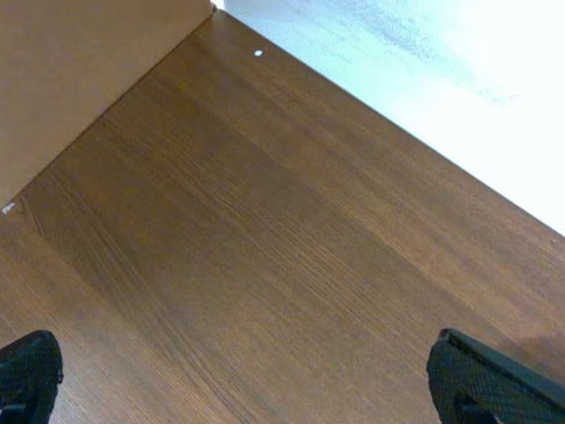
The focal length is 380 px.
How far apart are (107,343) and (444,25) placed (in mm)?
496

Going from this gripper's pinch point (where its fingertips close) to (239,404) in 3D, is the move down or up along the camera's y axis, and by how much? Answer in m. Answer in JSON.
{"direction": "down", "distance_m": 0.180}

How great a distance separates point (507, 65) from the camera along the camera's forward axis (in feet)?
1.222

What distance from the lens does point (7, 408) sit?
2.82 inches

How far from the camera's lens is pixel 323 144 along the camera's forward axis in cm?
52.5

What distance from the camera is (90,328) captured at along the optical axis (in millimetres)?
436

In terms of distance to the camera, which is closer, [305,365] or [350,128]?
[305,365]

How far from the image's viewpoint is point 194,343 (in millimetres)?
437

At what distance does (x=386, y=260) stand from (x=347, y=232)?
0.189 feet

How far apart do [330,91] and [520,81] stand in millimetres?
241

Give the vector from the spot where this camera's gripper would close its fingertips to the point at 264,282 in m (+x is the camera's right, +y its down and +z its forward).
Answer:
(-0.014, 0.051, 0.368)

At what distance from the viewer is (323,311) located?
17.92 inches

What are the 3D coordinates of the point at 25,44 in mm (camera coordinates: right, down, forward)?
(-267, -175, 374)

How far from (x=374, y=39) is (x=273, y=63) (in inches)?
6.58

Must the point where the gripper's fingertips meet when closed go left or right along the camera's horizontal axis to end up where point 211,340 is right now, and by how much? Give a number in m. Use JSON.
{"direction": "left", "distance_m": 0.075}

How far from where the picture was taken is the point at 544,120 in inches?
15.49

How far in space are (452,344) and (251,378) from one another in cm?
38.1

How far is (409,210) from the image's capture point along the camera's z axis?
0.501 metres

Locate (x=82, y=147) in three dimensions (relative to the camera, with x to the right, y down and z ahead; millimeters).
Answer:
(-277, -89, 509)

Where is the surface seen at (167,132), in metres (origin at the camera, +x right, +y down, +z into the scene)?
(-0.160, -0.111, 0.522)

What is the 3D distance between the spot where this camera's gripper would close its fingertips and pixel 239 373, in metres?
0.368

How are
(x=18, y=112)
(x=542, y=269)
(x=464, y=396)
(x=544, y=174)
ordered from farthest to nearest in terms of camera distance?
(x=542, y=269), (x=544, y=174), (x=18, y=112), (x=464, y=396)

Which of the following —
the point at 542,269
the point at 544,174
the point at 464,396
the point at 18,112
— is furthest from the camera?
the point at 542,269

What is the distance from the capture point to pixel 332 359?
17.28 inches

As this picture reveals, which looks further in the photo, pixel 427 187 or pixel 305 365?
pixel 427 187

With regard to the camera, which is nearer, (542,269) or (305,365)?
(305,365)

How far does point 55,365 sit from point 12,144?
1.487ft
